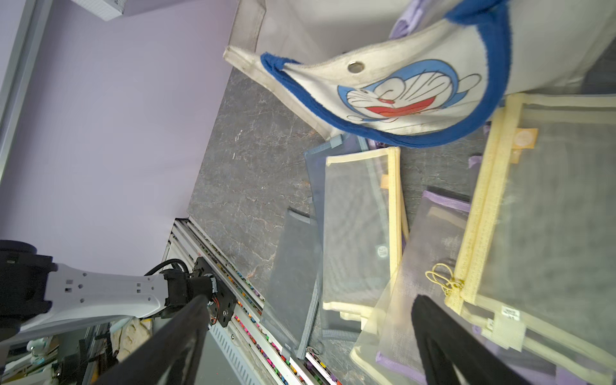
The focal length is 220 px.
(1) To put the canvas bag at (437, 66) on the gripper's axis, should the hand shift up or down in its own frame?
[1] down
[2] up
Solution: 2
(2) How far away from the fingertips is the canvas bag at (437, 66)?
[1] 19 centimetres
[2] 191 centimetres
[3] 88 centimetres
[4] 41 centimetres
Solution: 1
